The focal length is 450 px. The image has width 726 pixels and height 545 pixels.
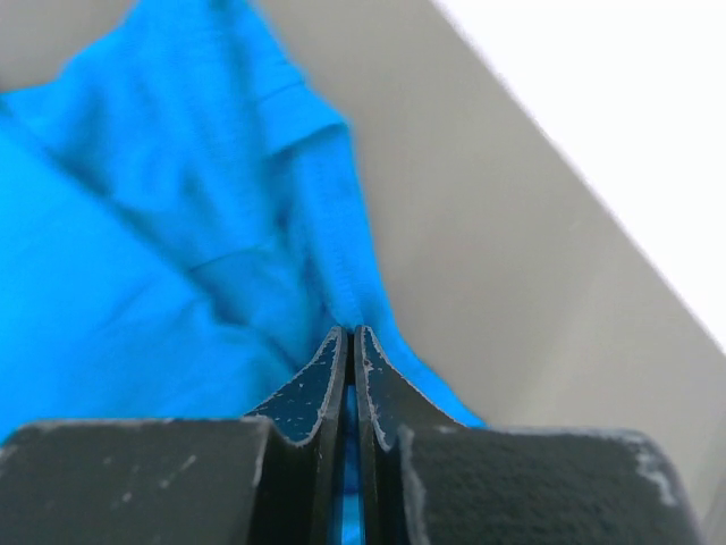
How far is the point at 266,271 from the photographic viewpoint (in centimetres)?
14.7

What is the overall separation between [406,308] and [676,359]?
6.26 inches

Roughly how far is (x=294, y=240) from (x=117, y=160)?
2.31 inches

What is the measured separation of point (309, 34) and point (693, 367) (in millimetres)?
244

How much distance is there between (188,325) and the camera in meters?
0.139

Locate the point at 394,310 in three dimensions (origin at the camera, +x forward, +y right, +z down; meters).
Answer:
(0.161, 0.011, 0.012)

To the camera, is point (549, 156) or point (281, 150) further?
point (549, 156)

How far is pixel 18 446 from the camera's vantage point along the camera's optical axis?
33mm

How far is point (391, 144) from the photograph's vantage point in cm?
15.9

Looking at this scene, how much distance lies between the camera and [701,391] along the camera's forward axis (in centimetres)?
23.2

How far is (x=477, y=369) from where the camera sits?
0.176 metres

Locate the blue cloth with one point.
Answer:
[137,227]

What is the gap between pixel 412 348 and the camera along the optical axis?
164 mm

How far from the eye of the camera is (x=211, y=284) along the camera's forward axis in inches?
5.64

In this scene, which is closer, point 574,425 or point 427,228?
point 427,228

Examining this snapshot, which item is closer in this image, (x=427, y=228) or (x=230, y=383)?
(x=230, y=383)

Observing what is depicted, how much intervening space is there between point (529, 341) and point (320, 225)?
0.335 ft

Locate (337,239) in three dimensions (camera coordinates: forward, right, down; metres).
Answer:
(0.150, -0.009, -0.013)
